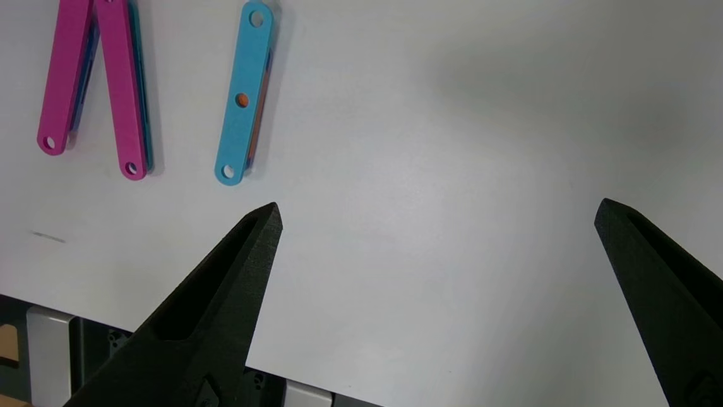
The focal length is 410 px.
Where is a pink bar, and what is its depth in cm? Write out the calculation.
Position in the image: (57, 93)
Opposite edges: (48, 73), (79, 78)
Size in pixels = sqrt((79 - 48)**2 + (78 - 73)**2) = 31 px
Actual size ~ 2.2 cm
Depth = focal length * actual size / size in pixels = 410 * 2.2 / 31 = 29.1 cm
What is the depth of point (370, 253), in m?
0.30
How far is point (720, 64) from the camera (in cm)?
22.9
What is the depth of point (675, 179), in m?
0.25
